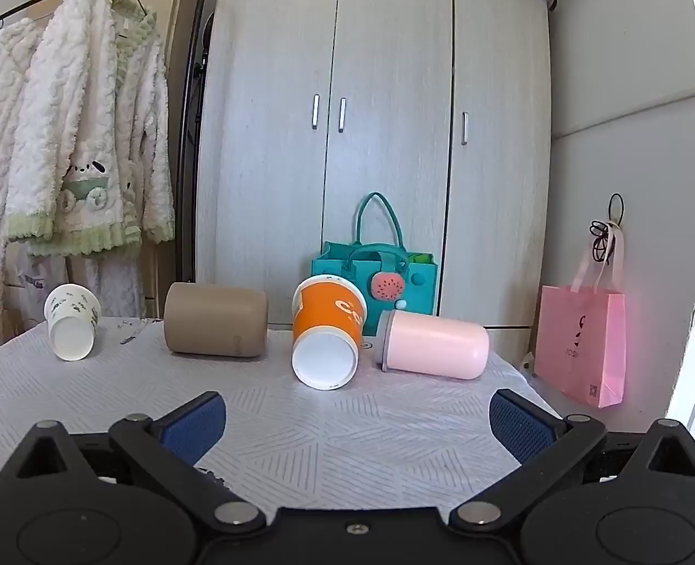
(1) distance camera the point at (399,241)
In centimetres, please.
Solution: The z-distance from the camera to the point at (399,241) is 112.5 centimetres.
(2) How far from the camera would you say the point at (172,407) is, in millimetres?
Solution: The distance from the camera to the point at (172,407) is 308 millimetres.
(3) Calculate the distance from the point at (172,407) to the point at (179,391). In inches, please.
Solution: Measured point to point, the point at (172,407) and the point at (179,391) are 1.2 inches apart.
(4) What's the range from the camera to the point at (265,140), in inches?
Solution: Seen from the camera, the point at (265,140) lies at a depth of 42.0 inches.
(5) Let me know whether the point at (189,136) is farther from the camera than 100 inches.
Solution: No
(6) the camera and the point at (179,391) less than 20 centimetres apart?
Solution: No
